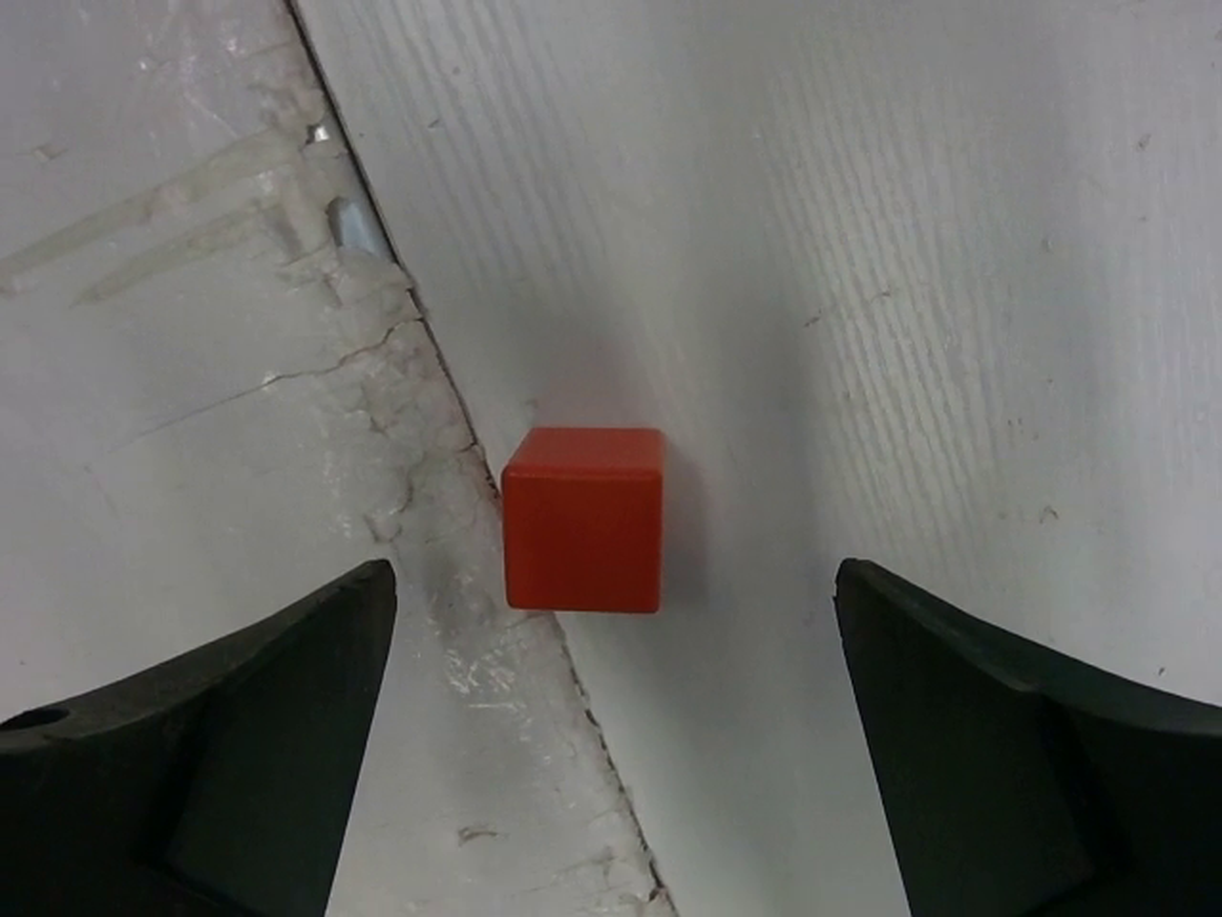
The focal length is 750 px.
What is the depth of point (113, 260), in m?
0.160
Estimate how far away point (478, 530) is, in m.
0.168
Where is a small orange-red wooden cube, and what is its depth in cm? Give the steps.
Position in the image: (579, 488)
Edge pixels: (583, 428), (583, 610)
Size in the image = 610 - 428 = 182 px
Physical size ≈ 3.7 cm
Depth = focal length × physical size / size in the image = 750 × 3.7 / 182 = 15.2 cm
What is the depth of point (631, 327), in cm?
15.3
